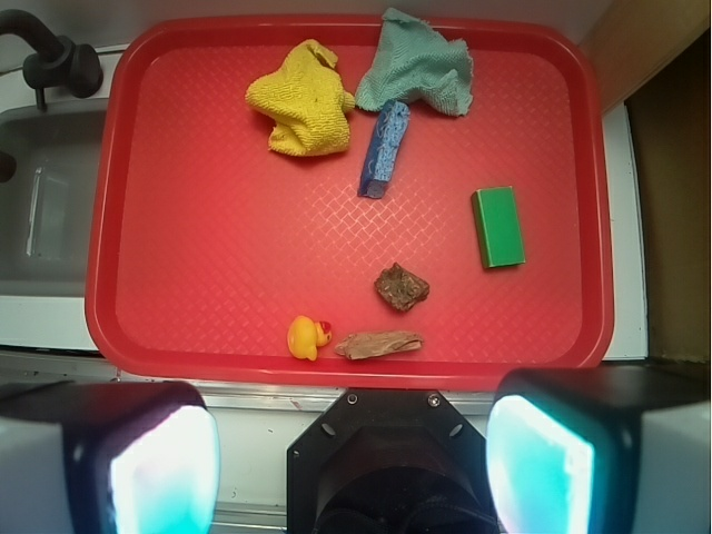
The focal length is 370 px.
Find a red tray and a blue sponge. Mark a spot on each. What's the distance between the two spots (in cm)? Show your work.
Red tray: at (223, 278), depth ≈ 28.7 cm
Blue sponge: at (383, 148), depth ≈ 27.2 cm
Offset in the image plane ≈ 15.7 cm
Depth offset = 28.7 - 27.2 = 1.5 cm
Distance = √(offset in the image plane² + depth offset²) = √(15.7² + 1.5²) = 15.8 cm
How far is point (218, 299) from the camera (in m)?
0.29
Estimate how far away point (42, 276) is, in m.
0.30
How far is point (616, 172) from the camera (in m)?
0.30
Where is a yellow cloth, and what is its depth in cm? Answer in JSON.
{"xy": [303, 97], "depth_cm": 27.0}
